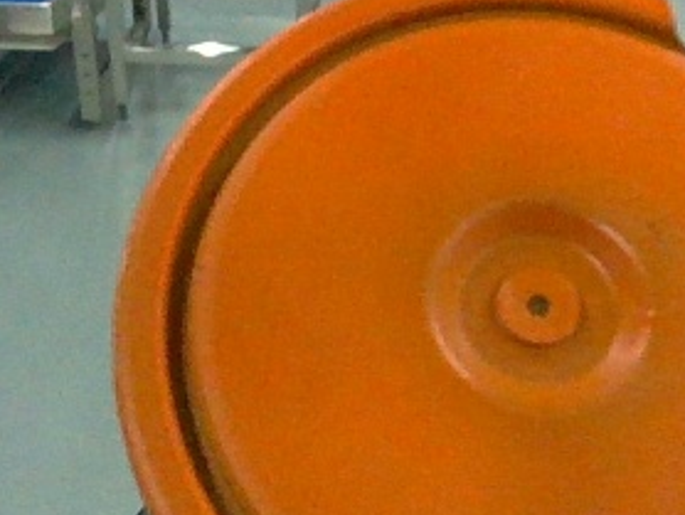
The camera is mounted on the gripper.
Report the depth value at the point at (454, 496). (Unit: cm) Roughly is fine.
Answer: about 7 cm
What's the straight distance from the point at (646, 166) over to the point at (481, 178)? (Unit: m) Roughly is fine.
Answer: about 0.01 m
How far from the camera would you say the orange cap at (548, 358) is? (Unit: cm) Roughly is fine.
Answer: about 7 cm
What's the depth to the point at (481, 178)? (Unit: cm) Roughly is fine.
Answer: about 7 cm
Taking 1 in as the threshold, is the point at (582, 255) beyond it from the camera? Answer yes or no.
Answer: yes
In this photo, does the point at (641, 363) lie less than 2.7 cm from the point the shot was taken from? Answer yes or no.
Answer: no
